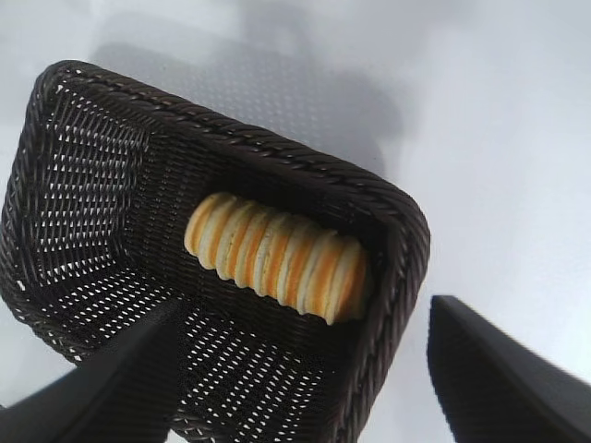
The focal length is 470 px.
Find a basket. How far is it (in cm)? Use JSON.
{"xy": [82, 185], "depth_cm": 35.2}
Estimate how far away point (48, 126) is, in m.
0.315
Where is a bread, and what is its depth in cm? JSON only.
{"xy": [275, 256], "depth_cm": 29.9}
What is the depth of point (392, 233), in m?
0.222
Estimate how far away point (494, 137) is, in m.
0.304
